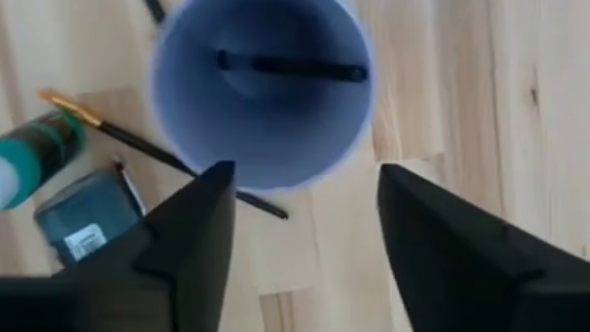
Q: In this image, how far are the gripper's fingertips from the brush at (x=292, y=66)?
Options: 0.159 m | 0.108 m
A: 0.159 m
